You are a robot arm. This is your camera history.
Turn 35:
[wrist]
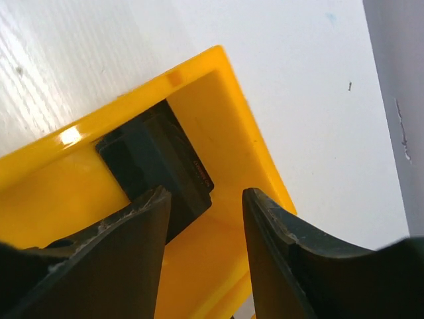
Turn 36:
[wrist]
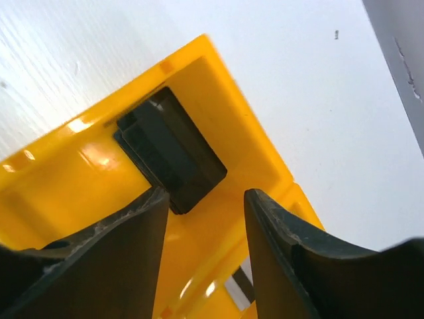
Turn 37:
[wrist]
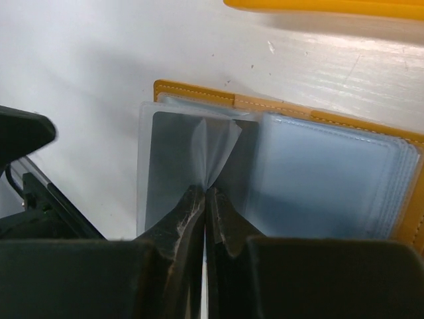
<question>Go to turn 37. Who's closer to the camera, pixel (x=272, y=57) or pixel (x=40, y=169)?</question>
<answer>It looks like pixel (x=272, y=57) is nearer.</answer>
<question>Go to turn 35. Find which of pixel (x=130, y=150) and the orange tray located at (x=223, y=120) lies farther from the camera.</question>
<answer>Pixel (x=130, y=150) lies farther out.</answer>
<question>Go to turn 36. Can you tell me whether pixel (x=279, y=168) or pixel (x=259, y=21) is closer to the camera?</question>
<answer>Pixel (x=279, y=168) is nearer.</answer>
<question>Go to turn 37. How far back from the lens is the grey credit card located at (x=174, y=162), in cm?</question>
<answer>It's 14.4 cm away.</answer>
